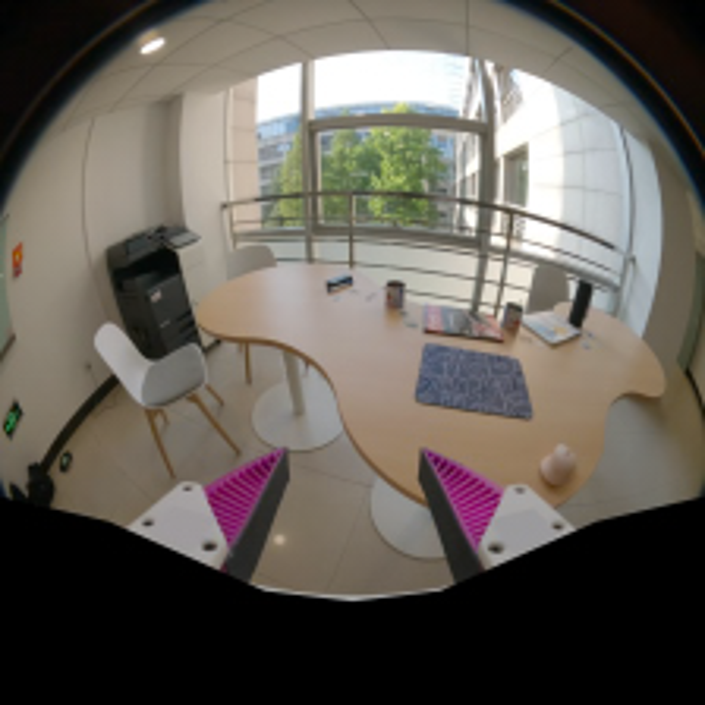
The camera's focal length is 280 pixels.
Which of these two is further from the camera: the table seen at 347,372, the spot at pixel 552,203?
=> the spot at pixel 552,203
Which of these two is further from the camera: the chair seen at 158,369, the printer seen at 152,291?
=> the printer
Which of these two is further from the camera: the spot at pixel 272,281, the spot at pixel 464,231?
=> the spot at pixel 464,231
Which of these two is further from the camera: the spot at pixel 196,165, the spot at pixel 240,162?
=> the spot at pixel 240,162
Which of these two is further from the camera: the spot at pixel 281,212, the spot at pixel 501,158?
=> the spot at pixel 281,212
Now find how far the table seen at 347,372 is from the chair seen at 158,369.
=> 1.11 m
